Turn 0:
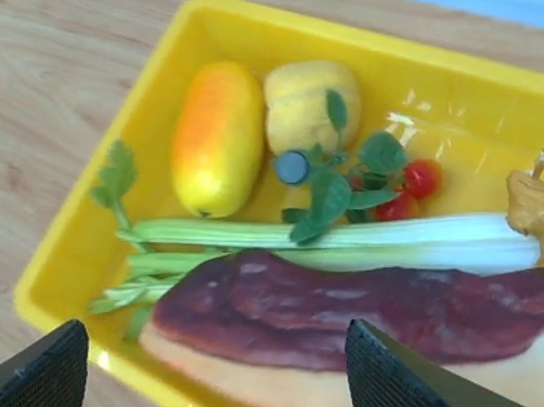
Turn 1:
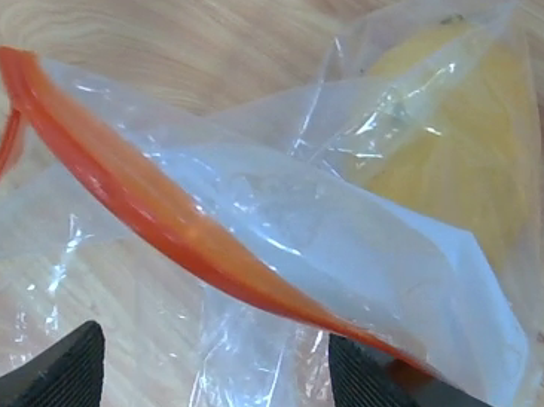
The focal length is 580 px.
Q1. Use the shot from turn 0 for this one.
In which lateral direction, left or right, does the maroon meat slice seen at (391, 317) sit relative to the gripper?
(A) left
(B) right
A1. B

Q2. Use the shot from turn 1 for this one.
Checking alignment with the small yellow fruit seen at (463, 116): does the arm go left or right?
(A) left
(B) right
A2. B

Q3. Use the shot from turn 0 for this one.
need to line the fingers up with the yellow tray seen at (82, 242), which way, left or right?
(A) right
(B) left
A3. B

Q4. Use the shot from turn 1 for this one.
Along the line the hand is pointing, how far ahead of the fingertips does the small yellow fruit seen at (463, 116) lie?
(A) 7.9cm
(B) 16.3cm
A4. A

